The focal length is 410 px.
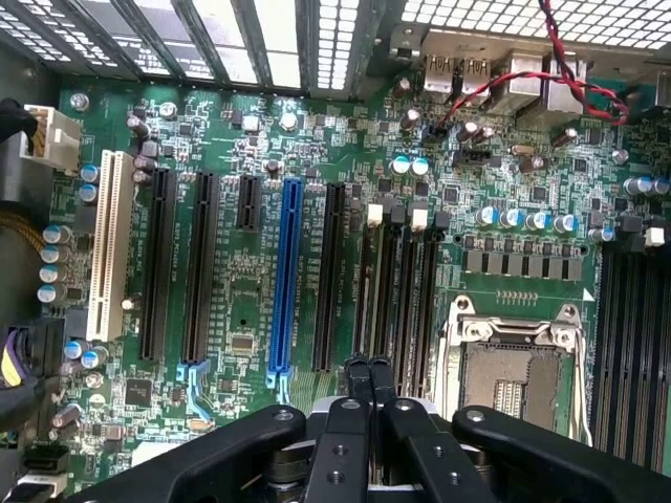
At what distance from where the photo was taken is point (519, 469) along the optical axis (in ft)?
0.30

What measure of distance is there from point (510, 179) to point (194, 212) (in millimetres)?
157

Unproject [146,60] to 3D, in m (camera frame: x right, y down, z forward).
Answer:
(-0.083, -0.087, 0.181)

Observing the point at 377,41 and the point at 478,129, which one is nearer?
the point at 377,41

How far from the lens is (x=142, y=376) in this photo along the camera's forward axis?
200 millimetres

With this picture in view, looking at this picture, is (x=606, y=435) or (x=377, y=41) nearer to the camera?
(x=377, y=41)

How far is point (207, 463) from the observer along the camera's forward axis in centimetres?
8.3

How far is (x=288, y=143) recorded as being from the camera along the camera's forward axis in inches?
8.04

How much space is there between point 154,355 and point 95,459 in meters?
0.06

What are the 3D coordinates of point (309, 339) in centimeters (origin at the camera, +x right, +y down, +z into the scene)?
(-1.2, 4.1, 20.4)

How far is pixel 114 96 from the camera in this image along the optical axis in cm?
19.9

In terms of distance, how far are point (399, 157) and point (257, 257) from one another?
0.08m

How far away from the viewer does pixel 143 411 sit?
20.0 centimetres

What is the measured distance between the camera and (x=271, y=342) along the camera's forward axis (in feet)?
0.65

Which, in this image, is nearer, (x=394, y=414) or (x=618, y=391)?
(x=394, y=414)

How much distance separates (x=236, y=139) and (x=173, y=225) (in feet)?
0.17

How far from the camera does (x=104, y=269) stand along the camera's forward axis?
0.18 meters

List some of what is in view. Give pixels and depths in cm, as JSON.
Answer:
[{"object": "empty processor socket", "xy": [511, 367], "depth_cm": 20.7}]
